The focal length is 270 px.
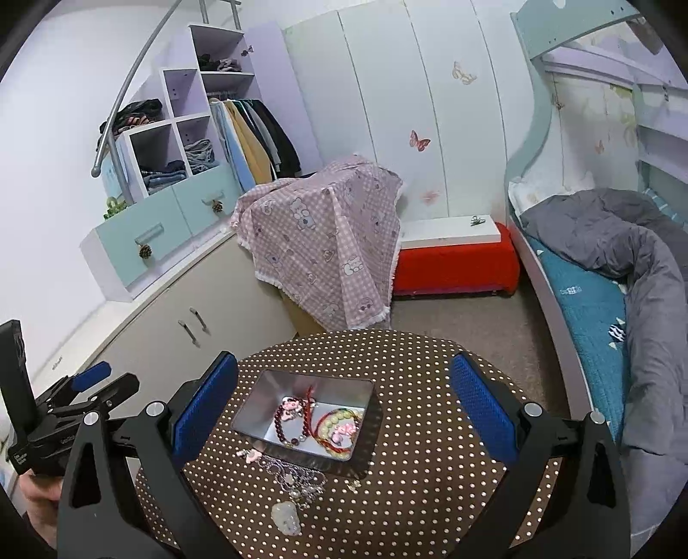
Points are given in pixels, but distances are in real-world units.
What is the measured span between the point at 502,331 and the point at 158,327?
148.0 cm

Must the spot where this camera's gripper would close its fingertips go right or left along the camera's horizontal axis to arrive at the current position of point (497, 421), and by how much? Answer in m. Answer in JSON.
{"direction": "right", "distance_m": 0.047}

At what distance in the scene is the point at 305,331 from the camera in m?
1.405

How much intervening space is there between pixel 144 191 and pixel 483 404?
1095mm

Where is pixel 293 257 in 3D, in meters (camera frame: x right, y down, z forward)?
(-0.208, -0.098, 1.121)

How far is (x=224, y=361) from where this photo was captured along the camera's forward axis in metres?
0.096

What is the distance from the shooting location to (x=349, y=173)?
3.636 ft

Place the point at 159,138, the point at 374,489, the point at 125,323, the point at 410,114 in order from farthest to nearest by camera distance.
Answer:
the point at 410,114 > the point at 159,138 > the point at 125,323 > the point at 374,489

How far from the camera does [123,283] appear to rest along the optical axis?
2.220 ft

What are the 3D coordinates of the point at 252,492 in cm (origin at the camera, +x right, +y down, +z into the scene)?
(-10.6, 24.9, 22.4)

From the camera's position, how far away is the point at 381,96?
1.240 m

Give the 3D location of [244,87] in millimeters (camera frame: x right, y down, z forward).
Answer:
(-635, -1247, 1291)

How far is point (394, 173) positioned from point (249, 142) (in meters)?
0.850

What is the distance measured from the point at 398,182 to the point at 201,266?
1.100 m

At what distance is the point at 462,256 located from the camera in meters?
1.279

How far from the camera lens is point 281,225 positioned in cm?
106.0

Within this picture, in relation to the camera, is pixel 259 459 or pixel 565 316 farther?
pixel 565 316

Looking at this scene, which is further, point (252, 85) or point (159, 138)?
point (252, 85)

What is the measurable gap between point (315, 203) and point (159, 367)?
2.650ft

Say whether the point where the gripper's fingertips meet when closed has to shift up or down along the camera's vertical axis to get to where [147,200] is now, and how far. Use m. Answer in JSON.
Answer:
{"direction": "up", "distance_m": 0.330}

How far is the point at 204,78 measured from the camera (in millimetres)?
936

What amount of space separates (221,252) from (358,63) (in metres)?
1.284

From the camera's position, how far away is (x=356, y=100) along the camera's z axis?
4.247 feet

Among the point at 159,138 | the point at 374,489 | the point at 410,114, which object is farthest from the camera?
the point at 410,114

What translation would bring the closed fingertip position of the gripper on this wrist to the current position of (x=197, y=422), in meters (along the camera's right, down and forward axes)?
(-0.048, 0.010, -0.061)

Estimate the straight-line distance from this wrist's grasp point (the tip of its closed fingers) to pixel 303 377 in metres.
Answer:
0.194

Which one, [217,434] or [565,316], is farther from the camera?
[565,316]
